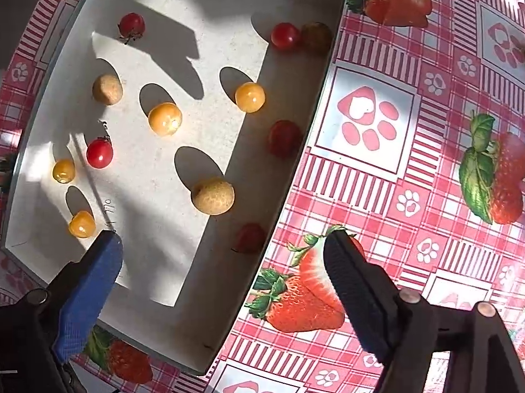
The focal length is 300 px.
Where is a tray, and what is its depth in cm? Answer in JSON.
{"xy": [209, 12], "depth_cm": 22.9}
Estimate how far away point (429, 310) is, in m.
0.063
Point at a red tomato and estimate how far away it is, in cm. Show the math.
Location: (100, 151)
Edges: (100, 137), (100, 168)
Apparent size = 168 − 137 = 31 px
Physical size ≈ 2.3 cm
Distance = focal length × physical size / apparent size = 300 × 2.3 / 31 = 22.3 cm
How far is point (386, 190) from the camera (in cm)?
19.2
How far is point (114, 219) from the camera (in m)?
0.229
